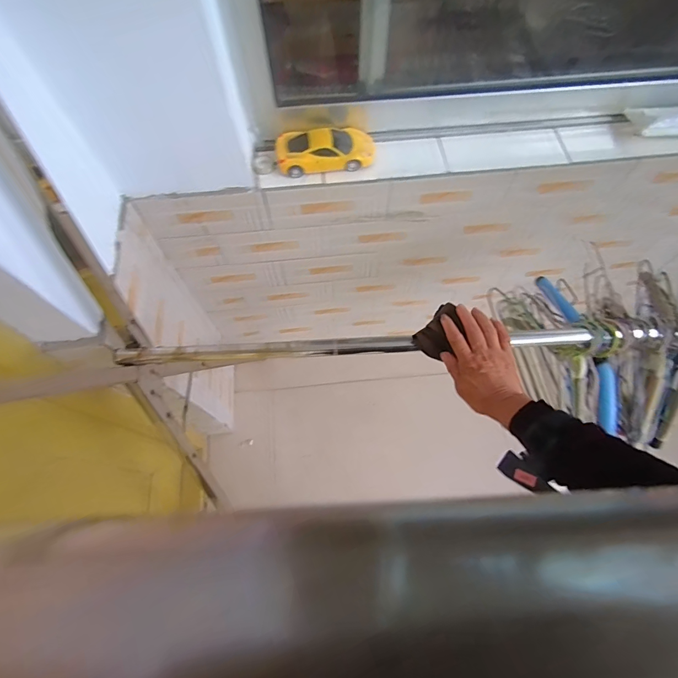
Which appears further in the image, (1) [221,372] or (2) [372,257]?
(1) [221,372]

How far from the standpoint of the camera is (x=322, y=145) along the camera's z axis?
72.2 cm

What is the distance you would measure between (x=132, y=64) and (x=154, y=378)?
1.682ft

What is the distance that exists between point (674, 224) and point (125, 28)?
133.8cm

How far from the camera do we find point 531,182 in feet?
2.59

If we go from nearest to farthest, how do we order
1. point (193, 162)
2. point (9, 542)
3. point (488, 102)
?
point (9, 542)
point (193, 162)
point (488, 102)

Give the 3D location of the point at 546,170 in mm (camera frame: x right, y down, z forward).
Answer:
(420, -342, 762)

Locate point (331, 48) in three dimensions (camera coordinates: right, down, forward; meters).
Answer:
(-0.031, -1.216, 1.574)

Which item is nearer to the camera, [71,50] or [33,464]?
[71,50]

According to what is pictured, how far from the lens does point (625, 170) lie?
81.8cm

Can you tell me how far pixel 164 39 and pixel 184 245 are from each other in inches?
15.03

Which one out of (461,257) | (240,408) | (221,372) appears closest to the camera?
(461,257)

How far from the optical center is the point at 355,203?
0.81 metres

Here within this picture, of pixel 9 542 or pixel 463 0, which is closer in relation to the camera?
pixel 9 542

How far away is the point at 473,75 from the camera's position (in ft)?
3.91

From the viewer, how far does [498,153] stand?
0.83 meters

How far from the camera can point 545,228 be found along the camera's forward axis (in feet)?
3.15

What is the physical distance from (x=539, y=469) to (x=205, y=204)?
73.0 centimetres

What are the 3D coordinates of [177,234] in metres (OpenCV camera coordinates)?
(-0.354, -0.229, 0.826)

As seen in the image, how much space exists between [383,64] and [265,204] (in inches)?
13.22

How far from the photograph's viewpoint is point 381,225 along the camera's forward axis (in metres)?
0.88

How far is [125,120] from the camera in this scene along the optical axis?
65.8 cm

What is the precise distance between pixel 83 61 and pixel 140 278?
0.35m
